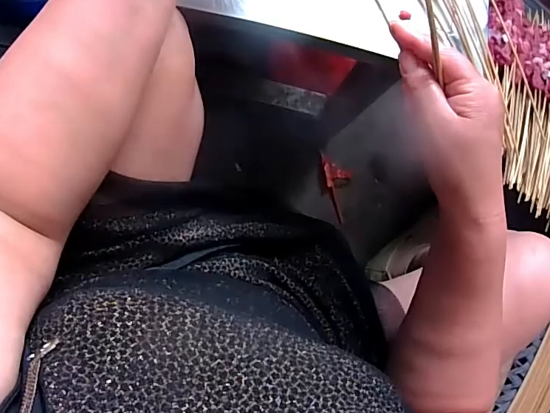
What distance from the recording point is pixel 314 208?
2.818 feet

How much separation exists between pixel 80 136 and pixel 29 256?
0.075 m

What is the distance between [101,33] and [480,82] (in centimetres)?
23.7

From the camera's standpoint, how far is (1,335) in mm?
179

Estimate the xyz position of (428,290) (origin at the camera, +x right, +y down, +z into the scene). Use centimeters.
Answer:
(12.0, 6.6, 33.6)

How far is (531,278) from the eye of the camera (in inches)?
14.72

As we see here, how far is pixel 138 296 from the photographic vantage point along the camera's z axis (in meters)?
0.244

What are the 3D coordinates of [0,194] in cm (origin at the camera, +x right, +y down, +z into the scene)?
(-15.1, -0.3, 21.9)

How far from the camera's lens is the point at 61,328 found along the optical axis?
0.213 metres

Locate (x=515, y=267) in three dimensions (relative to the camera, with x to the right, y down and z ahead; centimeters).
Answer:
(22.4, 6.1, 37.5)

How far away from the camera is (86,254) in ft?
1.078

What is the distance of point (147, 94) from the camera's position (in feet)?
0.915

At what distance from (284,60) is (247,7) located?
401 millimetres

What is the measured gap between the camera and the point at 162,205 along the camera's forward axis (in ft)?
1.226

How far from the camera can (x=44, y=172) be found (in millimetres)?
227
